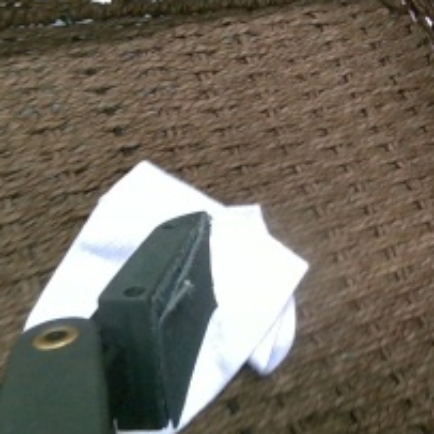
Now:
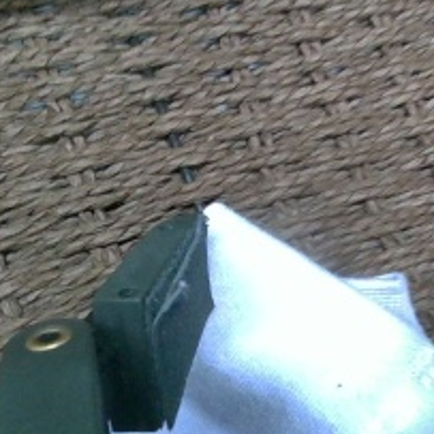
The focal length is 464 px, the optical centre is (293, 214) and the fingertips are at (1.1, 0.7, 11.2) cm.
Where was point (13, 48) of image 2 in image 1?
[13, 76]
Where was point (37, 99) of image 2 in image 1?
[30, 107]
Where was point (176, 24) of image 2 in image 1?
[118, 62]
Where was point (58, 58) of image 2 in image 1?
[43, 82]
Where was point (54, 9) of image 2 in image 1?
[38, 52]
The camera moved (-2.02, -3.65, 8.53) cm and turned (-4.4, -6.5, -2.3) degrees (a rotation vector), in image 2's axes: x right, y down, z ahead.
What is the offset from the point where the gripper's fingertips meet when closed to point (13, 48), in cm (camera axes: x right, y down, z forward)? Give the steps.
In image 1: (13, 76)
Lens distortion: small
Corrected for the turn = (13, 76) rotated by (4.4, 6.5, 2.3) degrees = (80, 36)
Parallax in x = 80 - 13 = 67 px
Pixels from centre = 80 - 293 = -213 px
Depth = (focal length * move right - pixels from centre * move ahead) / parallax = (464 * (-2.02) - (-213) * 8.53) / 67 = (-937.28 - (-1816.89)) / 67 = 879.61 / 67 = 13.1 cm
Right of the camera: about -8.0 cm
Down from the camera: about -4.8 cm
From the fingertips = (right, down, depth) - fingertips = (-8.0, -4.8, 13.1) - (1.1, 0.7, 11.2) = (-9.1, -5.5, 1.9) cm
Would closing now pinch that exact spot? no
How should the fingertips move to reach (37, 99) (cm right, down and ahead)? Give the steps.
In image 1: (30, 107)
Lens distortion: small
Corrected for the turn = (30, 107) rotated by (4.4, 6.5, 2.3) degrees = (96, 67)
Parallax in x = 96 - 37 = 59 px
Pixels from centre = 96 - 293 = -197 px
Depth = (focal length * move right - pixels from centre * move ahead) / parallax = (464 * (-2.02) - (-197) * 8.53) / 59 = (-937.28 - (-1680.41)) / 59 = 743.13 / 59 = 12.6 cm
Right of the camera = (x - centre x) * depth / focal length = (37 - 293) * 12.6 / 464 = -7.0 cm
Down from the camera = (y - centre y) * depth / focal length = (99 - 214) * 12.6 / 464 = -3.1 cm
From the fingertips = (right, down, depth) - fingertips = (-7.0, -3.1, 12.6) - (1.1, 0.7, 11.2) = (-8.1, -3.8, 1.4) cm
Would closing now pinch that exact spot? no
